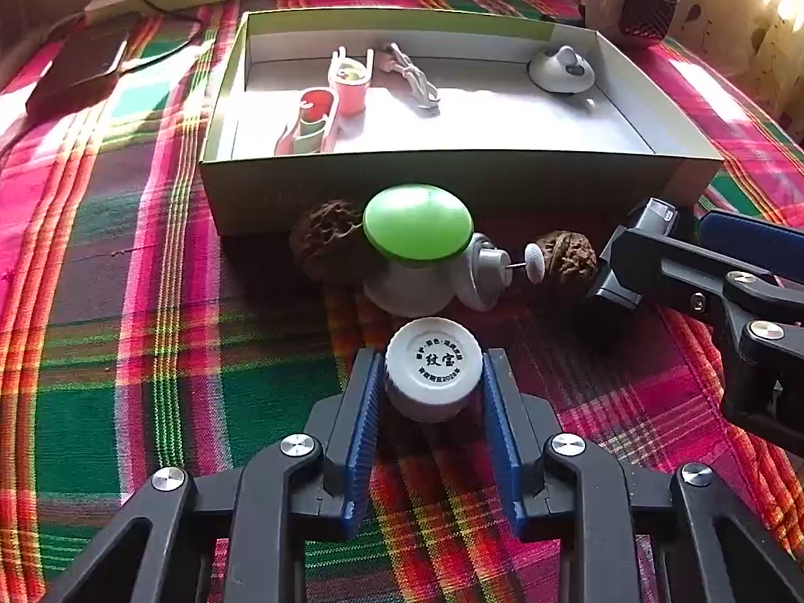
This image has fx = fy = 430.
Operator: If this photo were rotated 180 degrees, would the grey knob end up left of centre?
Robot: yes
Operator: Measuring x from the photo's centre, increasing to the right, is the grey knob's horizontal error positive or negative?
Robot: positive
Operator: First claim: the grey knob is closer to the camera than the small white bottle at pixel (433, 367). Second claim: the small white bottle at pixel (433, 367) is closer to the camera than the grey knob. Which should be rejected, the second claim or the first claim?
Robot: the first claim
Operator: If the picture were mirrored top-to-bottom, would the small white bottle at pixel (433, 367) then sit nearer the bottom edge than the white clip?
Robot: no
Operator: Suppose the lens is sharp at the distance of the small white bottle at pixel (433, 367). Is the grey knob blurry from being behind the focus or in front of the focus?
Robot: behind the focus
